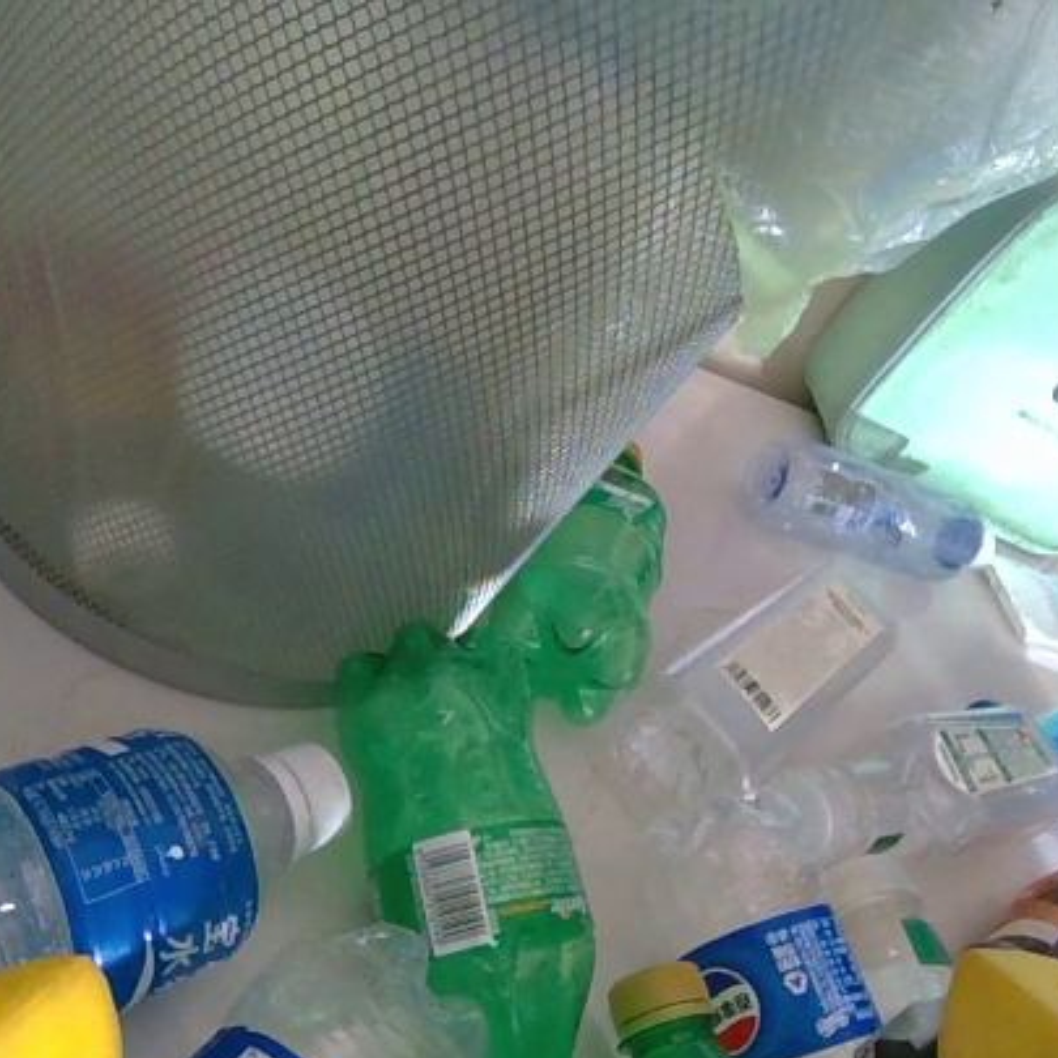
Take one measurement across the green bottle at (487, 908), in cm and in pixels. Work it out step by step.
Actual span ≈ 5.1 cm
Edge pixels: (410, 929), (581, 883)
Apparent span = √((581 - 410)² + (929 - 883)²) = 177 px
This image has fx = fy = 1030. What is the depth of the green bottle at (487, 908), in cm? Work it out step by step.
Depth = focal length · actual span / apparent span = 1030 · 5.1 / 177 = 29.7 cm
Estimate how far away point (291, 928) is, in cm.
30.2
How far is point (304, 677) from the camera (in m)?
0.335
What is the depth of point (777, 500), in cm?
56.8
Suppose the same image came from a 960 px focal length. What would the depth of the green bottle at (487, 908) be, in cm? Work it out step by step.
Depth = focal length · actual span / apparent span = 960 · 5.1 / 177 = 27.7 cm
